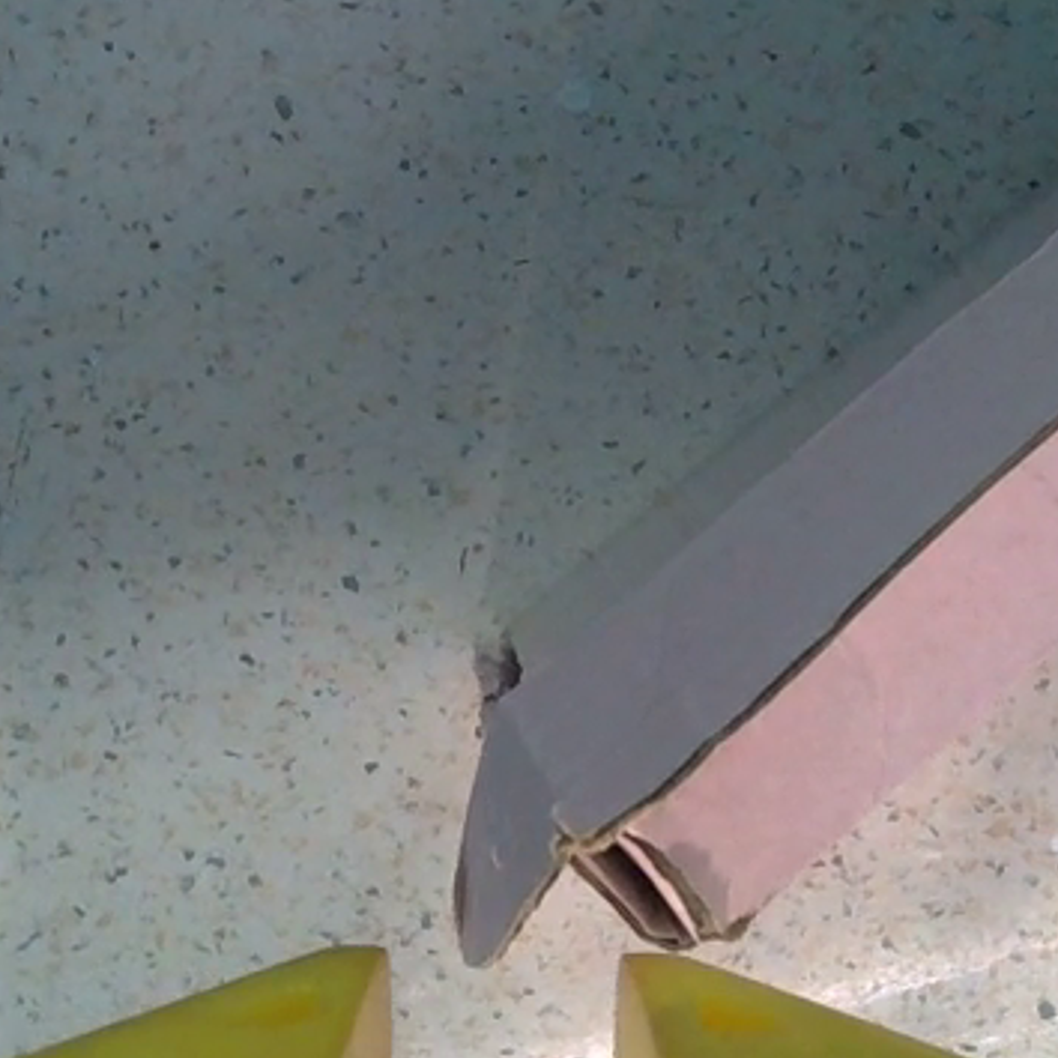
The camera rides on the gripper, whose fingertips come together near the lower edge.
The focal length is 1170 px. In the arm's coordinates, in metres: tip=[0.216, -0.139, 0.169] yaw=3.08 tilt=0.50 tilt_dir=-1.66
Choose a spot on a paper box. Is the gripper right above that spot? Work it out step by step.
Paper box: at (889, 551)
Going straight down, the gripper lands at: (497, 769)
Error right in the image ≈ 0.035 m
Error up in the image ≈ 0.037 m
Image right, in the arm's axes = (cos(yaw), sin(yaw)) = (cos(3.08), sin(3.08)) = (-0.998, 0.062)
Image up, in the arm's axes = (-sin(yaw), cos(yaw)) = (-0.062, -0.998)
Move = error right × image right + error up × image up = 0.035 × (-0.998, 0.062) + 0.037 × (-0.062, -0.998) = (-0.037, -0.035) m
Goal = tip + move = (0.216, -0.139) + (-0.037, -0.035) = (0.179, -0.174) m
Distance to move = √((-0.037)² + (-0.035)²) = 0.051 m
Lined up (within 0.02 m)? 0.051 ≥ 0.02, so no
